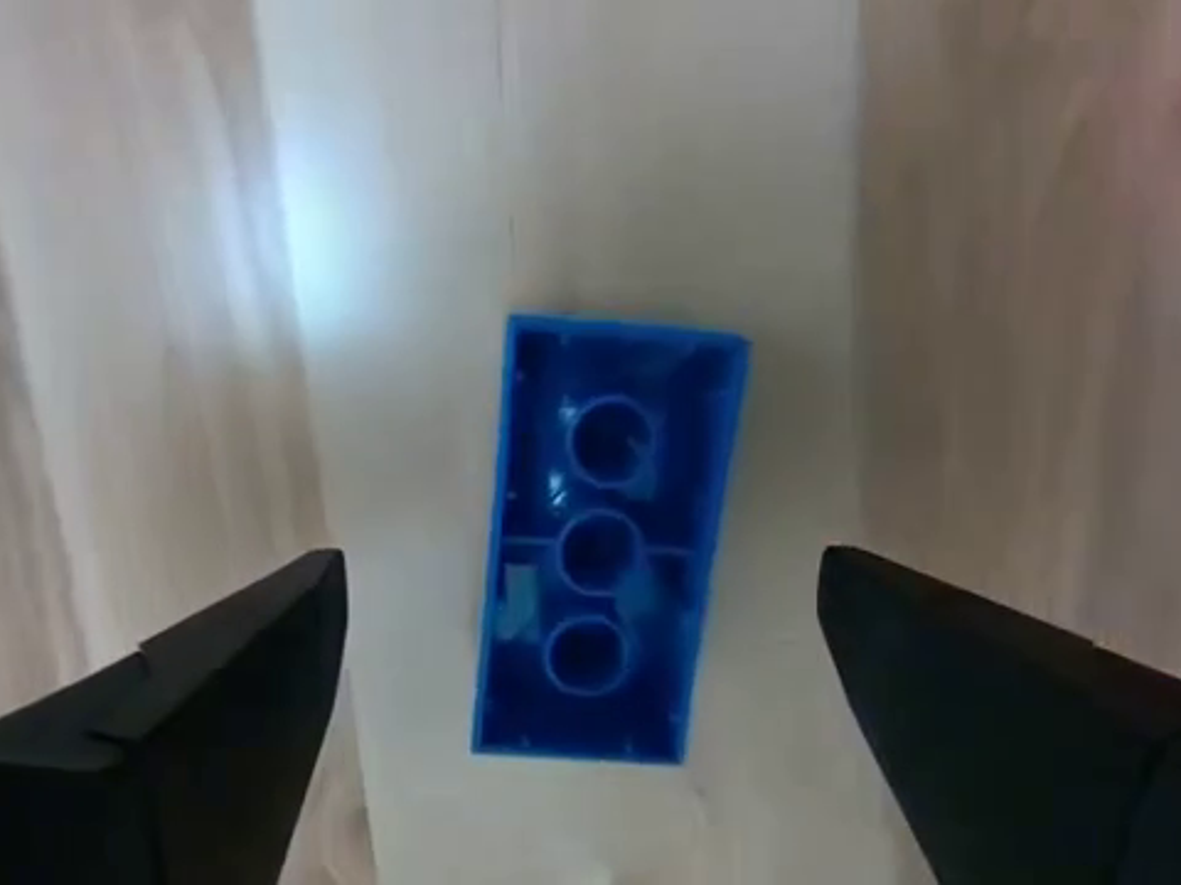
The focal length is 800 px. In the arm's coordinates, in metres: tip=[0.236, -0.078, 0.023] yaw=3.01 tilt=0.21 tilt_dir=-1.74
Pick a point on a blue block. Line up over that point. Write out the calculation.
Blue block: at (604, 569)
Where the gripper would land: (581, 583)
Gap right in the image ~ 0.003 m
Gap up in the image ~ 0.001 m
Image right, in the arm's axes = (cos(yaw), sin(yaw)) = (cos(3.01), sin(3.01)) = (-0.991, 0.131)
Image up, in the arm's axes = (-sin(yaw), cos(yaw)) = (-0.131, -0.991)
Move = gap right * image right + gap up * image up = 0.003 * (-0.991, 0.131) + 0.001 * (-0.131, -0.991) = (-0.003, -0.001) m
Target = tip + move = (0.236, -0.078) + (-0.003, -0.001) = (0.233, -0.079) m
Length of the move = sqrt((-0.003)**2 + (-0.001)**2) = 0.003 m
Lined up before moving (within 0.02 m)? 0.003 < 0.02, so yes
